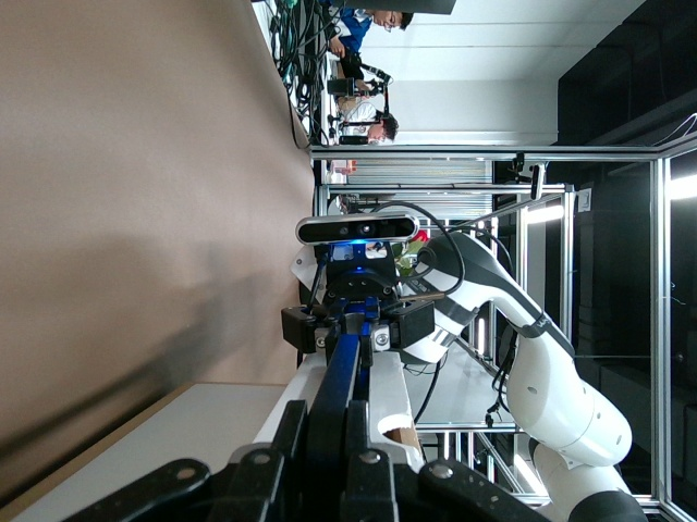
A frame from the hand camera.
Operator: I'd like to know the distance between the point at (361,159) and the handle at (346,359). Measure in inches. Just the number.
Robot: 49.3
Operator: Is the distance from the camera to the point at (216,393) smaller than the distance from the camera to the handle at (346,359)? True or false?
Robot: false
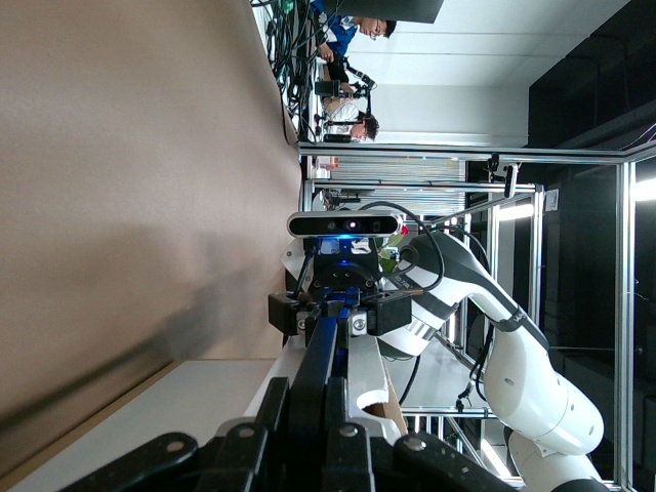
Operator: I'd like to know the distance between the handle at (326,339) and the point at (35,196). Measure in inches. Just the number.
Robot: 7.4
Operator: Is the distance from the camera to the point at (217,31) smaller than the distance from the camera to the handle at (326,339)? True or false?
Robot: false
